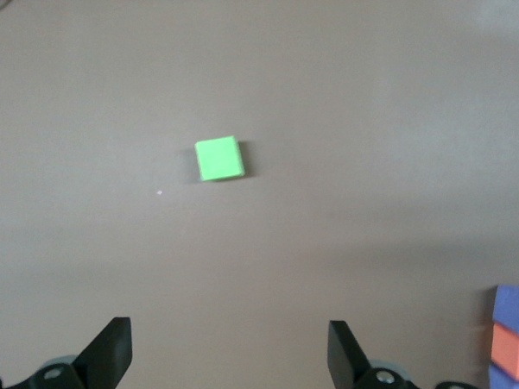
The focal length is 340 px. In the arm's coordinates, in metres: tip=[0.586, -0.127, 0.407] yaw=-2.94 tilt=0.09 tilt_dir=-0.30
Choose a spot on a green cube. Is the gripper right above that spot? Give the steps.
Green cube: at (218, 155)
Going straight down, the gripper lands at: (265, 236)
Offset right in the image ≈ -0.066 m
Offset up in the image ≈ 0.132 m
Image right, in the arm's axes = (cos(yaw), sin(yaw)) = (cos(-2.94), sin(-2.94)) = (-0.980, -0.200)
Image up, in the arm's axes = (-sin(yaw), cos(yaw)) = (0.200, -0.980)
Move = offset right × image right + offset up × image up = -0.066 × (-0.980, -0.200) + 0.132 × (0.200, -0.980) = (0.091, -0.116) m
New position = tip + move = (0.586, -0.127) + (0.091, -0.116) = (0.677, -0.243) m
Length of the move = √(0.091² + (-0.116)²) = 0.147 m
Lined up (within 0.02 m)? 0.147 ≥ 0.02, so no
